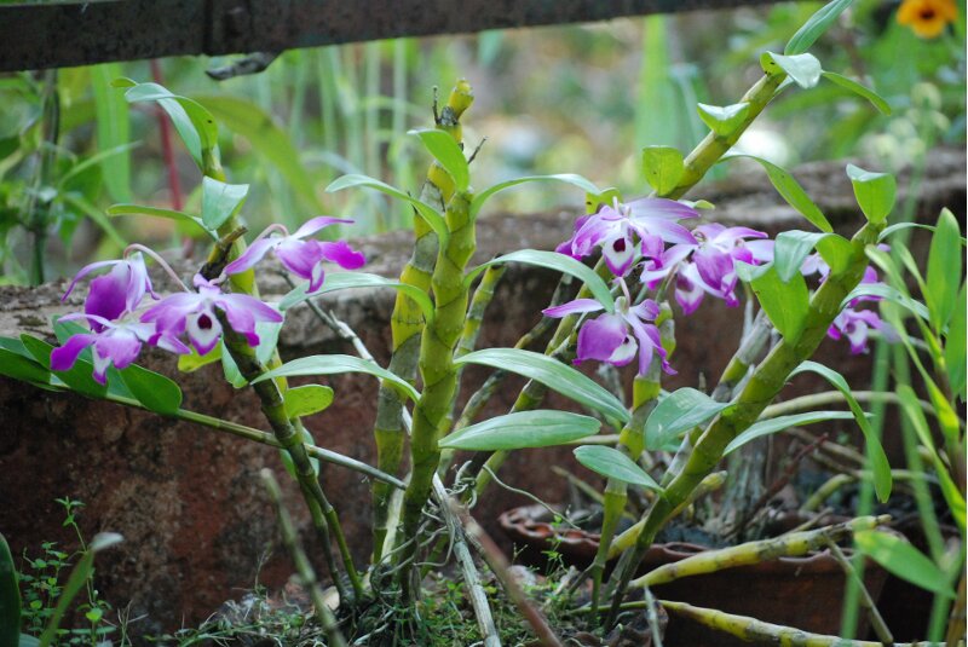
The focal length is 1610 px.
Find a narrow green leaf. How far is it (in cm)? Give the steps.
Position in the image: (551, 377)
Edge pixels: (467, 353), (627, 410)
Size in pixels = √((627 - 467)² + (410 - 353)²) = 170 px
Actual size ≈ 8.4 cm
Depth = focal length · actual size / size in pixels = 1610 · 8.4 / 170 = 79.6 cm
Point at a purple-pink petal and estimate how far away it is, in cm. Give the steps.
Position in the image: (318, 225)
Edge pixels: (291, 236), (351, 220)
Size in pixels = √((351 - 291)² + (236 - 220)²) = 62 px
Actual size ≈ 3.1 cm
Depth = focal length · actual size / size in pixels = 1610 · 3.1 / 62 = 80.5 cm
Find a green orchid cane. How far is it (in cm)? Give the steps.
Position in the image: (409, 328)
Edge pixels: (373, 560), (460, 81)
Size in pixels = √((460 - 373)² + (560 - 81)²) = 487 px
Actual size ≈ 26.8 cm
Depth = focal length · actual size / size in pixels = 1610 · 26.8 / 487 = 88.6 cm
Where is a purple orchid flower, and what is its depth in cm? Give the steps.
Position in the image: (301, 252)
Edge pixels: (225, 267), (361, 253)
Size in pixels = √((361 - 225)² + (267 - 253)²) = 137 px
Actual size ≈ 6.6 cm
Depth = focal length · actual size / size in pixels = 1610 · 6.6 / 137 = 77.6 cm
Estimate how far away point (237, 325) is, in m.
0.752
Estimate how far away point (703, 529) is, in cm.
108.7
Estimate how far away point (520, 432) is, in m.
0.802
